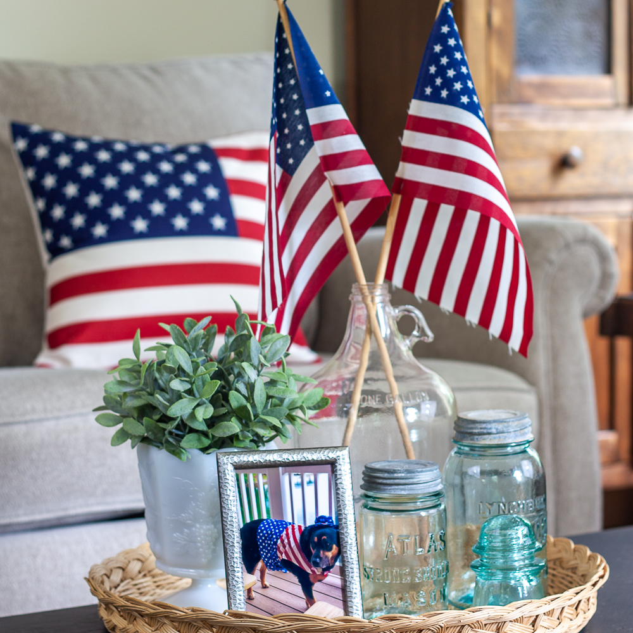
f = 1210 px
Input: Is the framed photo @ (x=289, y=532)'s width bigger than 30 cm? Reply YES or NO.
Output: NO
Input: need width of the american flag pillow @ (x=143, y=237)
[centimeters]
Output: ~36 cm
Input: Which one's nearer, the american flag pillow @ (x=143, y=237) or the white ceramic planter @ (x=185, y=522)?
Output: the white ceramic planter
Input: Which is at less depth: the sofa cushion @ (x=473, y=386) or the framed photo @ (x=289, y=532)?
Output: the framed photo
